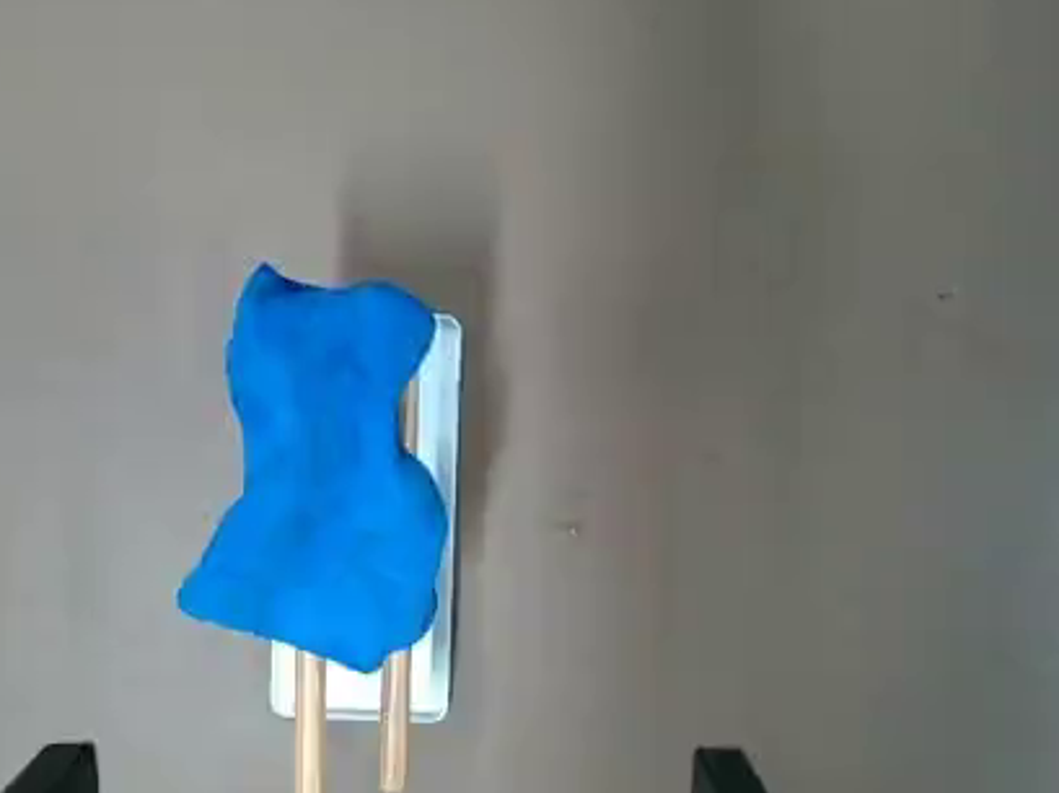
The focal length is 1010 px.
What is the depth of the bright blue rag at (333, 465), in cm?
43.0
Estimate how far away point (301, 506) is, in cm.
41.5
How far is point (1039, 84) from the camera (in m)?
0.57
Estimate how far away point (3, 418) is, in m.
0.58
